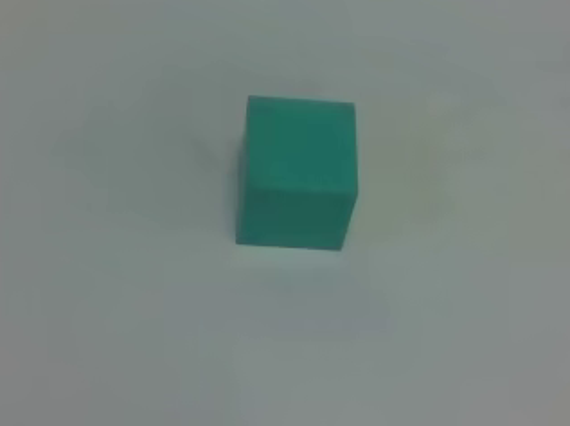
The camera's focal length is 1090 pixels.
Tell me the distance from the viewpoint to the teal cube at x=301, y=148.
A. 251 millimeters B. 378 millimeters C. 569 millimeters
B
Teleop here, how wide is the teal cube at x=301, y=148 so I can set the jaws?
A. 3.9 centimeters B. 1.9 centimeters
A
